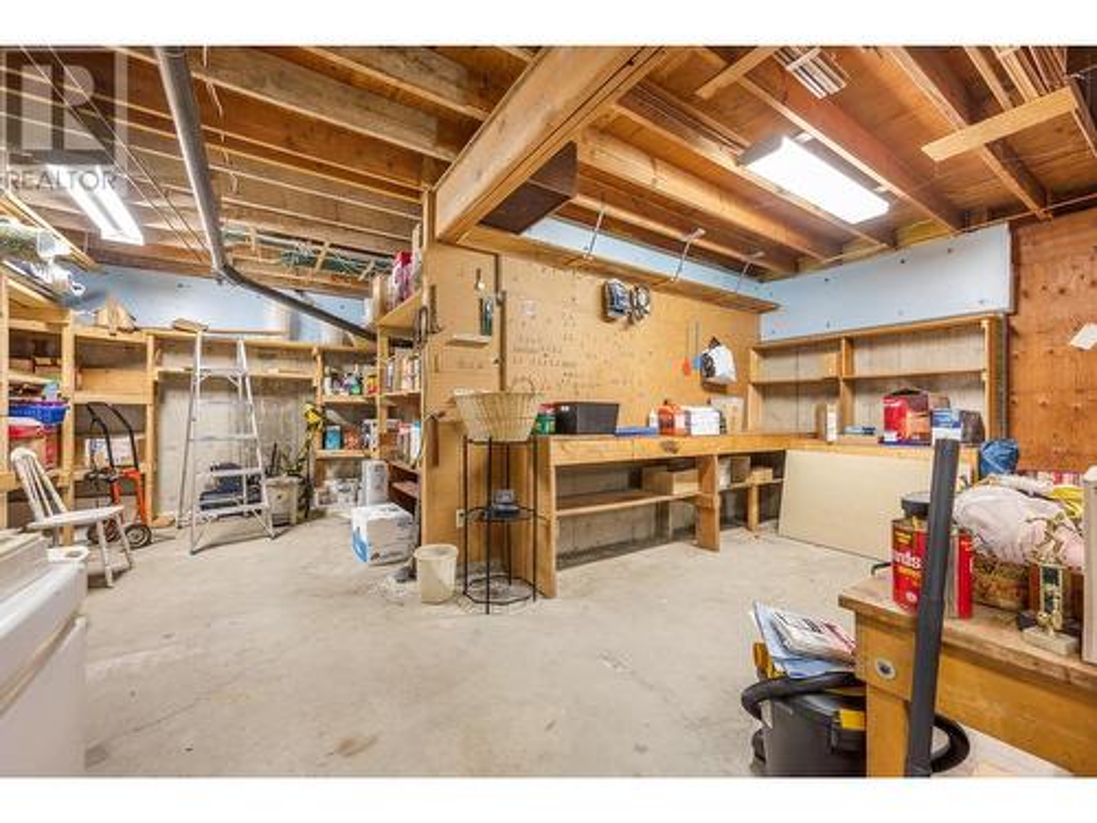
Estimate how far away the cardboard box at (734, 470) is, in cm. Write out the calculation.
Edge pixels: (727, 456), (727, 489)
Physical size ≈ 27.8 cm
Size in the image = 489 - 456 = 33 px
Focal length ≈ 460 px
Distance from the camera = focal length · physical size / size in the image = 460 · 27.8 / 33 = 387.5 cm
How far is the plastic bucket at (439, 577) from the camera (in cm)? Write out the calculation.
Edge pixels: (436, 543), (436, 604)
Physical size ≈ 33.1 cm
Size in the image = 604 - 543 = 61 px
Distance from the camera = focal length · physical size / size in the image = 460 · 33.1 / 61 = 249.6 cm
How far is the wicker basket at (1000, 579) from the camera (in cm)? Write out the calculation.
Edge pixels: (975, 554), (1023, 609)
Physical size ≈ 13.8 cm
Size in the image = √((1023 - 975)² + (609 - 554)²) = 73 px
Distance from the camera = focal length · physical size / size in the image = 460 · 13.8 / 73 = 87.0 cm
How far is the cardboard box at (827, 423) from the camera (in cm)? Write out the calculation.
Edge pixels: (827, 402), (828, 443)
Physical size ≈ 34.3 cm
Size in the image = √((828 - 827)² + (443 - 402)²) = 41 px
Distance from the camera = focal length · physical size / size in the image = 460 · 34.3 / 41 = 384.8 cm
